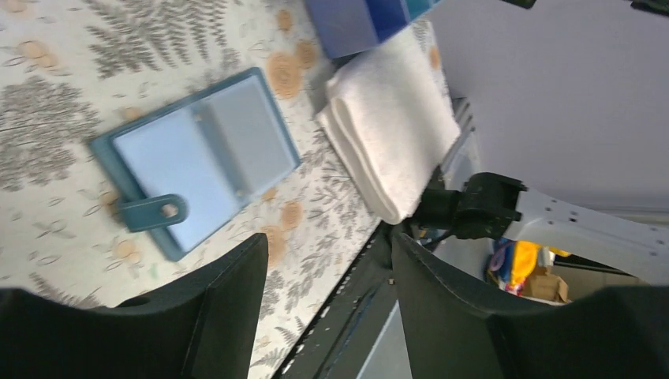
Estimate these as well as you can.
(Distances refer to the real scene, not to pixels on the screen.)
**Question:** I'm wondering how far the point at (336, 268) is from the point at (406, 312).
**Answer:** Somewhere around 11.7 in.

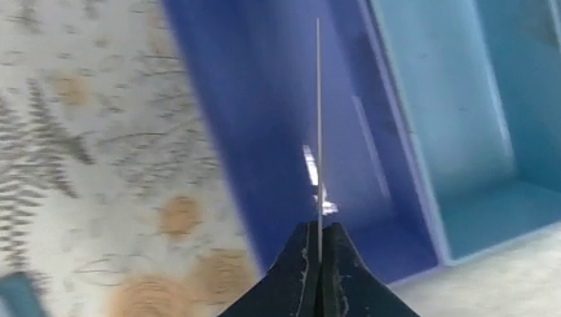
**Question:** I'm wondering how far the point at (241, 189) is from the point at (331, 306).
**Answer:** Somewhere around 5.9 in.

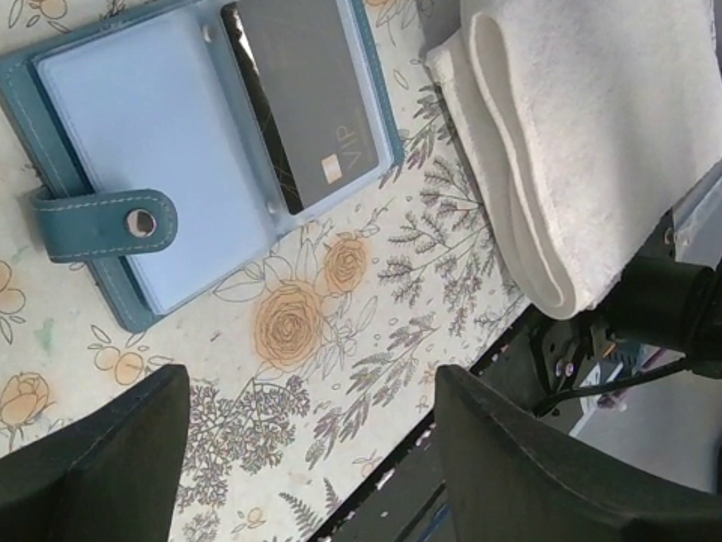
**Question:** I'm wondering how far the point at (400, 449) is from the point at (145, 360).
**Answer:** Somewhere around 6.8 in.

